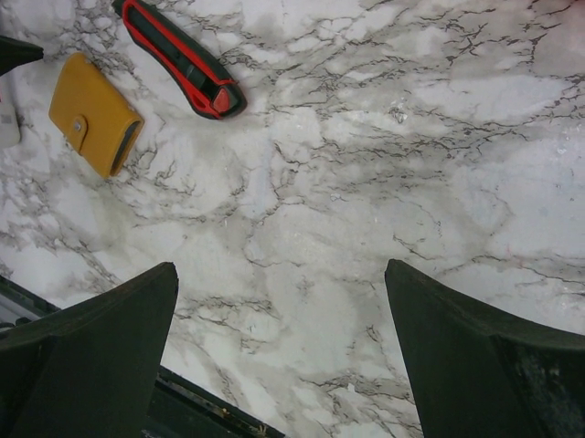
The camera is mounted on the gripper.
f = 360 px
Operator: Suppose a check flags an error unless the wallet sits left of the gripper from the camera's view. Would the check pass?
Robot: yes
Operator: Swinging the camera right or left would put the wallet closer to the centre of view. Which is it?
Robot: left
